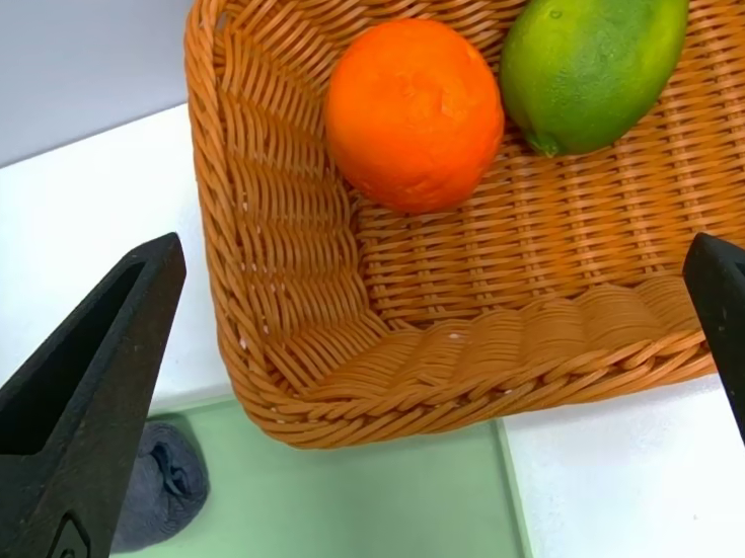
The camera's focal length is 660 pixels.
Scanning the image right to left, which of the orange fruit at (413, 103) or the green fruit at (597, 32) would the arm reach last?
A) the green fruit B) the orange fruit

B

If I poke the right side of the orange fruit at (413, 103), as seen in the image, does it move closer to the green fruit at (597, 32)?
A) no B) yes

A

